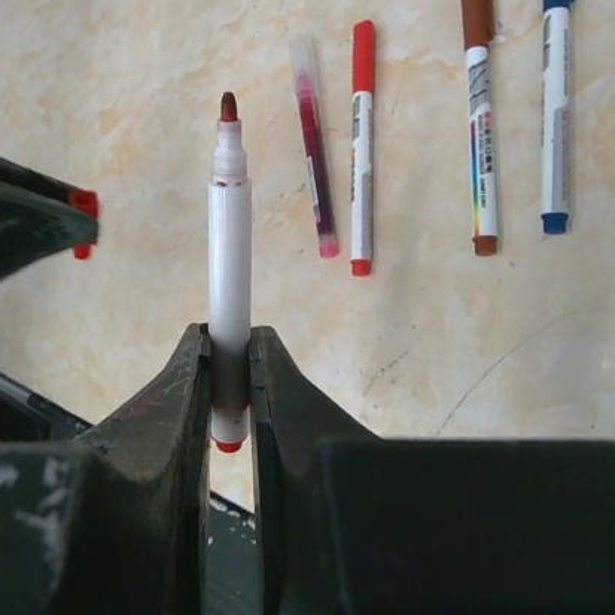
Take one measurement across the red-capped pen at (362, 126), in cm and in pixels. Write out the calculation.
True size: about 14.1 cm
Edges: (361, 276), (364, 21)
Apparent size = sqrt((364 - 361)^2 + (276 - 21)^2) = 255 px
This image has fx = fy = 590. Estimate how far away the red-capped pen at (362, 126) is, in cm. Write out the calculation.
Depth = focal length * true size / apparent size = 590 * 14.1 / 255 = 32.6 cm
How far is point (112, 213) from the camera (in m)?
0.47
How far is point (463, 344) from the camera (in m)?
0.26
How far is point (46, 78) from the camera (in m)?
0.59
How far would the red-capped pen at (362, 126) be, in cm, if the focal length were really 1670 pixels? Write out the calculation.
Depth = focal length * true size / apparent size = 1670 * 14.1 / 255 = 92.3 cm
